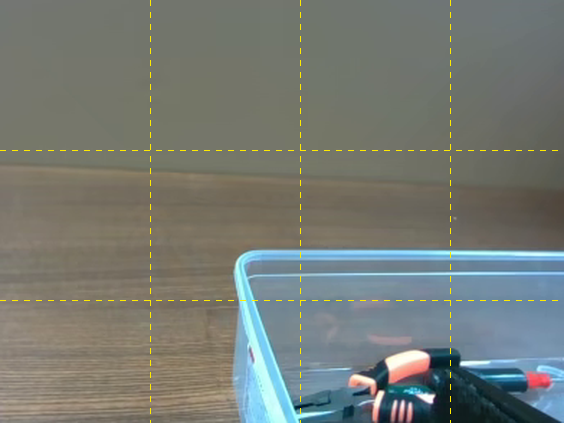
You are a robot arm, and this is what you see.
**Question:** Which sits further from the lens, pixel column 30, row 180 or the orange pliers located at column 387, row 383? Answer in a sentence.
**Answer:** Of the orange pliers located at column 387, row 383 and pixel column 30, row 180, the camera is farther from pixel column 30, row 180.

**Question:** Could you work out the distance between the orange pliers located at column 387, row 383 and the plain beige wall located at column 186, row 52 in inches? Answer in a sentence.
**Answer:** The plain beige wall located at column 186, row 52 lies at a distance from the orange pliers located at column 387, row 383 of about 16 inches.

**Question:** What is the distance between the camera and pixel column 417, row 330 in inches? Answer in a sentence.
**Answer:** Pixel column 417, row 330 lies at roughly 14 inches from the camera.

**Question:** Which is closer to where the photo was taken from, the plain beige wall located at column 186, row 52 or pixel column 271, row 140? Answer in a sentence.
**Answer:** In the depth comparison of the plain beige wall located at column 186, row 52 and pixel column 271, row 140, the closer one is the plain beige wall located at column 186, row 52.

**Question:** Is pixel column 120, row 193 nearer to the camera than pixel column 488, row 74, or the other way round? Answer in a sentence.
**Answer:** Looking at pixel column 488, row 74 and pixel column 120, row 193, the camera sits closer to pixel column 120, row 193.

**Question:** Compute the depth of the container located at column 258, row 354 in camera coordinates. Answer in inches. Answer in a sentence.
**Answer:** The container located at column 258, row 354 is at a depth of 9 inches.

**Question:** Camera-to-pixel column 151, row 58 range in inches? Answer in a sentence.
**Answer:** The distance between the lens and pixel column 151, row 58 is 21 inches.

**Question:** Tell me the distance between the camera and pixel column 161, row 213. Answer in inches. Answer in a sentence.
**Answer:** From the look of it, pixel column 161, row 213 is 20 inches from the camera.

